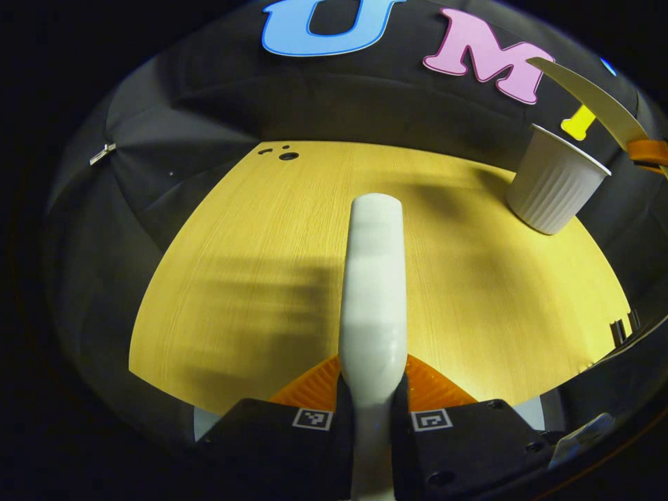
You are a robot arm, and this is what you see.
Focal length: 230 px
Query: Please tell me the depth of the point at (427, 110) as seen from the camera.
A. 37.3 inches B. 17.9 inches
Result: B.
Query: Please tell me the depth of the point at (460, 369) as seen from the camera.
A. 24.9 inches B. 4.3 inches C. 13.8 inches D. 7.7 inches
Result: D.
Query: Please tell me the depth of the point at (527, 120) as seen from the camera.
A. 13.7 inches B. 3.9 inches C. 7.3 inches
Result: A.
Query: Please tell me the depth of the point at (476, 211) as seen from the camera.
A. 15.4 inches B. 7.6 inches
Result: A.
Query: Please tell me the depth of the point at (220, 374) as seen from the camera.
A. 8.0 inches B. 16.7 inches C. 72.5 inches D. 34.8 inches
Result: A.
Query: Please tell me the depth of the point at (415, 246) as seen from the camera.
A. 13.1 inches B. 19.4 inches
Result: A.
